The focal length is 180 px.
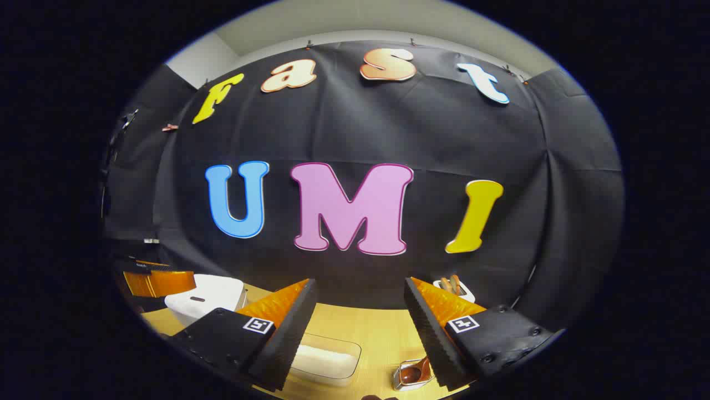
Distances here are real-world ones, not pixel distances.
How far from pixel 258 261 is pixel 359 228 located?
0.450 m

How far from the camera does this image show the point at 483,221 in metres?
0.495

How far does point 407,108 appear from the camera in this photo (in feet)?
1.434

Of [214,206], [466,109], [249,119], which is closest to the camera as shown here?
[466,109]

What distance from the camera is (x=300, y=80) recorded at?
0.446m

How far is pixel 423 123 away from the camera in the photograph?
44.1 centimetres

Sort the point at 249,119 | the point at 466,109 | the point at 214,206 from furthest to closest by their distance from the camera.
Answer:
the point at 214,206
the point at 249,119
the point at 466,109

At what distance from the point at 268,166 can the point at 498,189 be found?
2.497ft

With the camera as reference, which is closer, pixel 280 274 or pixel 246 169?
pixel 246 169

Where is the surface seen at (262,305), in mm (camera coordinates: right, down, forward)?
(-63, 76, 91)

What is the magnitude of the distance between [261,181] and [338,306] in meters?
0.623

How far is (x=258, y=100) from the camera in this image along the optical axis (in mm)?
463

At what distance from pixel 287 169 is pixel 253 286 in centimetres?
65.8

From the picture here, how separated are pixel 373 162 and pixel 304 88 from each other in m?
0.370

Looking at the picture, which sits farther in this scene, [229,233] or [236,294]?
[229,233]

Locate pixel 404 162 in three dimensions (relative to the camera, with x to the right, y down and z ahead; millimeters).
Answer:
(136, -136, 469)

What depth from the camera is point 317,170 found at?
490 millimetres

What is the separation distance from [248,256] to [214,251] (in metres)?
0.206

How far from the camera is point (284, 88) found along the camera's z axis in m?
0.452

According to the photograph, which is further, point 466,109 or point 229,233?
point 229,233

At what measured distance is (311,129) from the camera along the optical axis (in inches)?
18.58

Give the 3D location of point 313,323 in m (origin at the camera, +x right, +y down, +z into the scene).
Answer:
(-0.157, 0.491, 0.513)

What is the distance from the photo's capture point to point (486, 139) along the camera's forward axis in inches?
16.70
